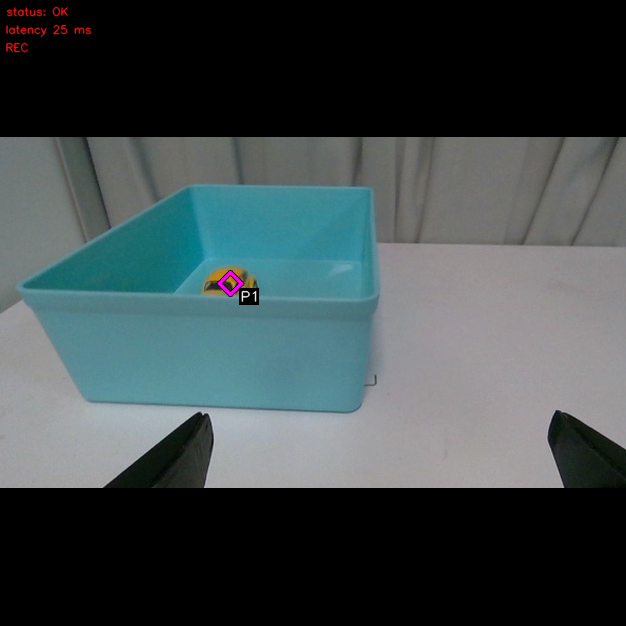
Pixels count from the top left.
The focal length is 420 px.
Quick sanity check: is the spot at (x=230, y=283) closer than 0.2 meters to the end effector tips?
no

